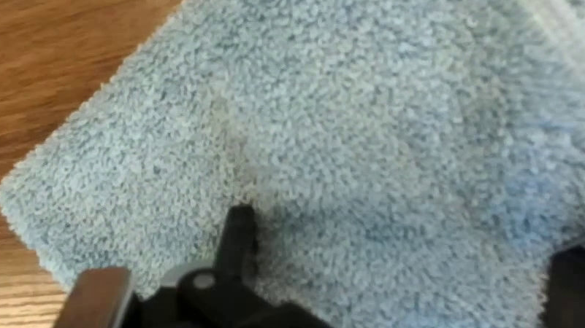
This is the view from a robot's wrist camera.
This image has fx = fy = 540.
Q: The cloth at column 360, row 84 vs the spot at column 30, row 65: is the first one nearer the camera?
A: Yes
